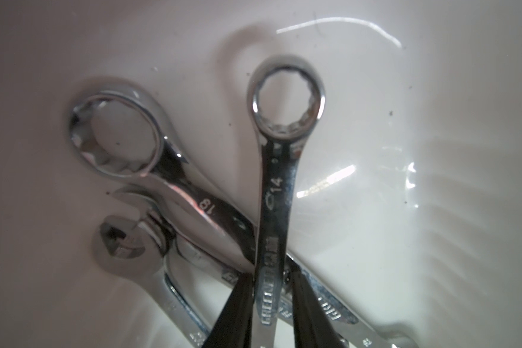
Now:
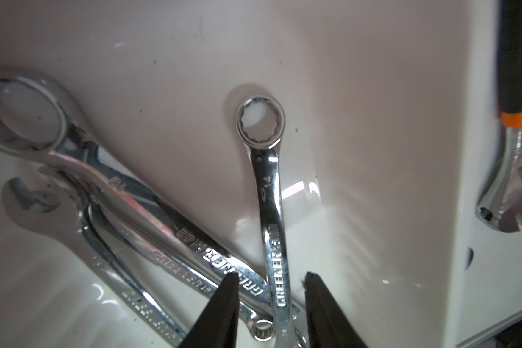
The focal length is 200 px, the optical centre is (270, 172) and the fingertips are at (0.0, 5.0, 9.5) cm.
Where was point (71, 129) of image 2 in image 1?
[164, 147]
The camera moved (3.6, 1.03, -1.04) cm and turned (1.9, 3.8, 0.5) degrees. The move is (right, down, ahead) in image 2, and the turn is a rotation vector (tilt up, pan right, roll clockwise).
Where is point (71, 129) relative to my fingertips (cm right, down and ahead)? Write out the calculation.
Match in image 1: (164, 147)
Lens distortion: small
With the camera's turn undone = (164, 147) rotated by (-1.9, -3.8, -0.5) degrees = (147, 154)
Disparity in x = 147 - 71 = 76 px
Pixels from centre = 147 - 270 = -123 px
Depth = (focal length * move right - pixels from centre * move ahead) / disparity = (200 * 3.6 - (-123) * (-1.04)) / 76 = (720 - 127.92) / 76 = 592.08 / 76 = 7.8 cm
Right of the camera = (x - centre x) * depth / focal length = (71 - 270) * 7.8 / 200 = -7.8 cm
Down from the camera = (y - centre y) * depth / focal length = (129 - 172) * 7.8 / 200 = -1.7 cm
From the fingertips = (right, down, depth) - fingertips = (-7.8, -1.7, 7.8) - (0.0, 5.0, 9.5) = (-7.8, -6.7, -1.7) cm
Would the fingertips close on that exact spot? no
